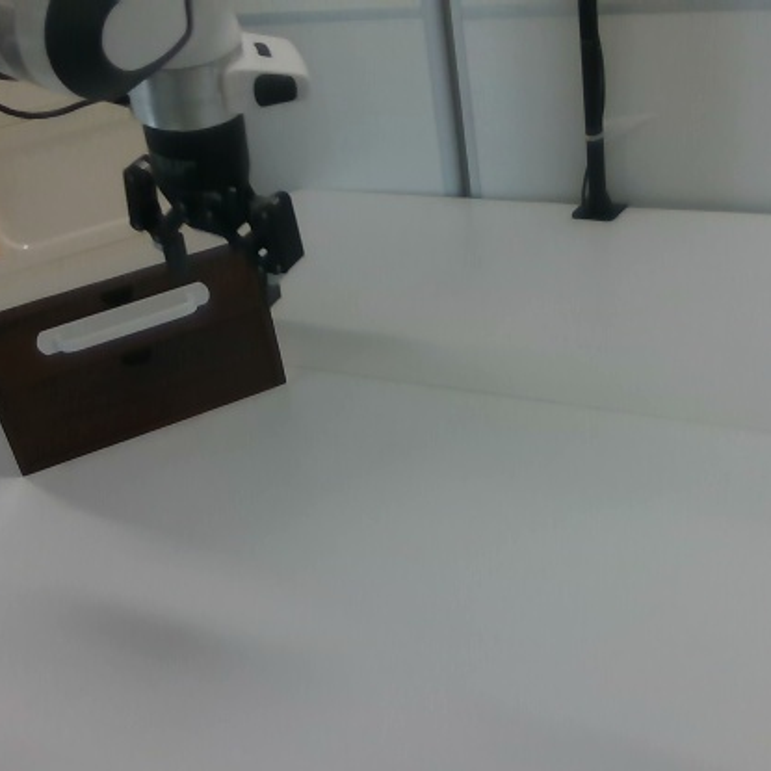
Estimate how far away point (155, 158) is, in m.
0.845
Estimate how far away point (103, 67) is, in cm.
69.0
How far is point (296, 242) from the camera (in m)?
0.894
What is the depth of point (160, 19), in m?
0.707
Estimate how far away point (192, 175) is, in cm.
83.9
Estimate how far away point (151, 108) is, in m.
0.799
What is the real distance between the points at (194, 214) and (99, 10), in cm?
23.9
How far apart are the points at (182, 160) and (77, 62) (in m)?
0.153
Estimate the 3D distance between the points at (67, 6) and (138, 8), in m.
0.044
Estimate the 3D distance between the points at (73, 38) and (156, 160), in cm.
17.3
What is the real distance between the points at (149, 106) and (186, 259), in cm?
18.7
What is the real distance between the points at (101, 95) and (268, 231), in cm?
18.6
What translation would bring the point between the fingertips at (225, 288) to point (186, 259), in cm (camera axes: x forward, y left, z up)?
1.0, 3.5, 2.7
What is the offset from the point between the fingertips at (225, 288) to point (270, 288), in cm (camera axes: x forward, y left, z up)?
-3.5, -4.3, -0.5
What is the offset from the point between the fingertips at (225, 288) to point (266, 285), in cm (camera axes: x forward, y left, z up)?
-3.8, -4.0, -0.2
